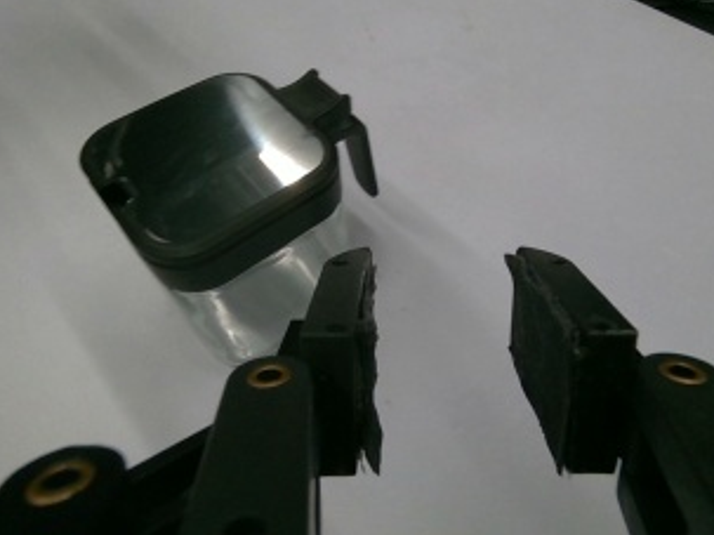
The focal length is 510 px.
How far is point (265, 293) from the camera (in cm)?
23.6
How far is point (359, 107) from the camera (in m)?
0.32
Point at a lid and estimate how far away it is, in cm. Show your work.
Location: (210, 168)
Opposite edges: (123, 228), (347, 98)
Size in pixels = √((347 - 123)² + (228 - 98)²) = 259 px
Actual size ≈ 9.1 cm
Depth = focal length × actual size / size in pixels = 510 × 9.1 / 259 = 17.9 cm
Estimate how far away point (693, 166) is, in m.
0.30
